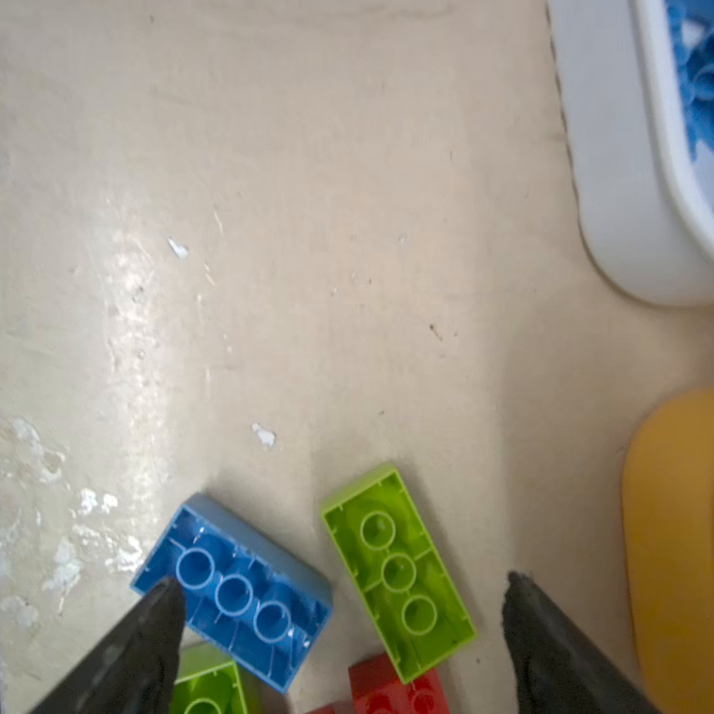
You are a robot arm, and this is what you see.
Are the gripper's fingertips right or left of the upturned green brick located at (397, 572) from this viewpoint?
left
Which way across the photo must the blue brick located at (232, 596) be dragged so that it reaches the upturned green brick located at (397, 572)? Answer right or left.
right
